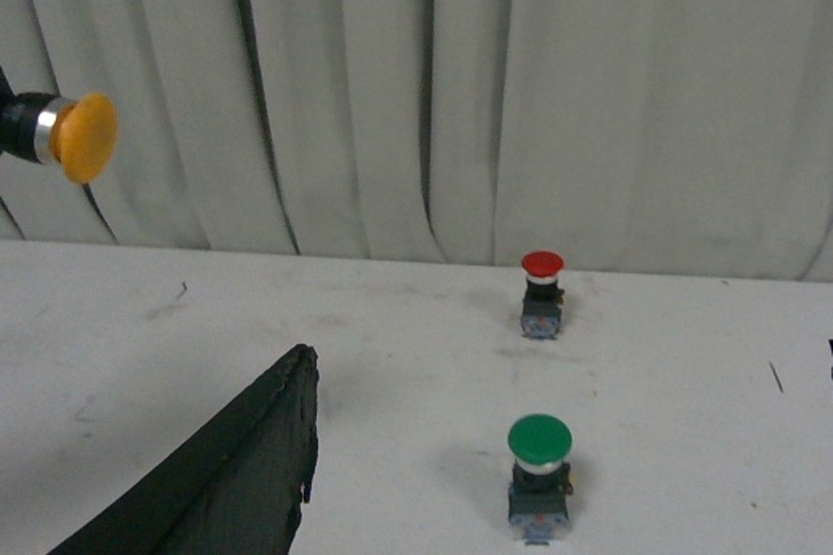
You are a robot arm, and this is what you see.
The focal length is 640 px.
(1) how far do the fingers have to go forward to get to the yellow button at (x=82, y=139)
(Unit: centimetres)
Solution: 16.3 cm
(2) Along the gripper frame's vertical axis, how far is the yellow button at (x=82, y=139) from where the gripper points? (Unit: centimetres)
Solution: 3.8 cm down
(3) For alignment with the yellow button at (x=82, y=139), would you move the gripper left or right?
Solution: Left
